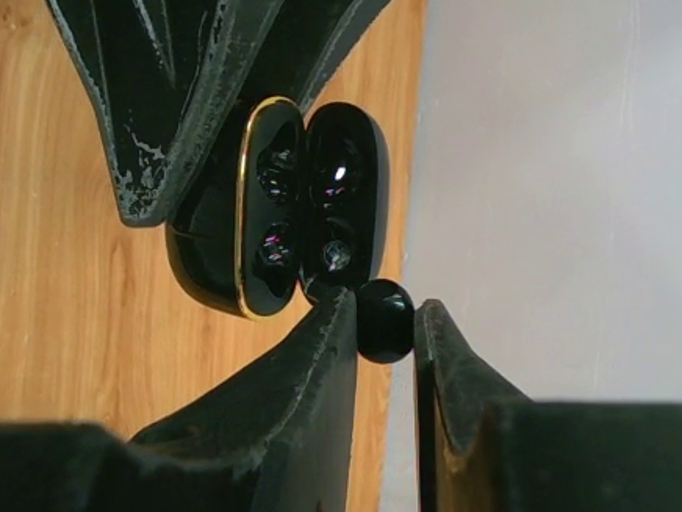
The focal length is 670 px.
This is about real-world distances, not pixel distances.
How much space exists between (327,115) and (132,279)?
386 mm

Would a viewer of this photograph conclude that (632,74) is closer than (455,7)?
Yes

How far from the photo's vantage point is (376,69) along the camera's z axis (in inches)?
27.24

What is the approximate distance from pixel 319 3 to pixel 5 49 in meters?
0.347

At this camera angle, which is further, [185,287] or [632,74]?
[632,74]

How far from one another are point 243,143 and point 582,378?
0.558 m

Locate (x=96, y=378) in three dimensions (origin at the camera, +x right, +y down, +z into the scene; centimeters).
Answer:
(-17.4, 8.7, 50.6)

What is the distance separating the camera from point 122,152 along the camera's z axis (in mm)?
159

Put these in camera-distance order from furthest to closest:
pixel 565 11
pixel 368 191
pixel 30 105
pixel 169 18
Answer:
1. pixel 565 11
2. pixel 30 105
3. pixel 368 191
4. pixel 169 18

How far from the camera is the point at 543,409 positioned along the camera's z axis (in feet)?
0.110

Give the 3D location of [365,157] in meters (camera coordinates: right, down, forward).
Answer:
(0.006, -0.024, 0.165)

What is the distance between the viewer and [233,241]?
15.4 cm

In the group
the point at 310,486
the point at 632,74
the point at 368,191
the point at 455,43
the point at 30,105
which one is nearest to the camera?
the point at 310,486

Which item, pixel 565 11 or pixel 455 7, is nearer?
pixel 565 11

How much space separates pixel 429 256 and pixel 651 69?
0.299m

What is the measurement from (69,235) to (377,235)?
364mm

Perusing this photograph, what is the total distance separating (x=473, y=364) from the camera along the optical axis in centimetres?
10.0

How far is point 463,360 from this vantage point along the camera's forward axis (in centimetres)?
10.3

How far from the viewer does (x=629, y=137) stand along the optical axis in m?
0.597

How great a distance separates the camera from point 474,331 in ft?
2.316

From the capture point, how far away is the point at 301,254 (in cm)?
16.7

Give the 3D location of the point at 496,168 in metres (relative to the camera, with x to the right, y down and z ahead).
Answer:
(0.165, -0.092, 0.689)

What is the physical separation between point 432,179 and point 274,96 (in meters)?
0.600
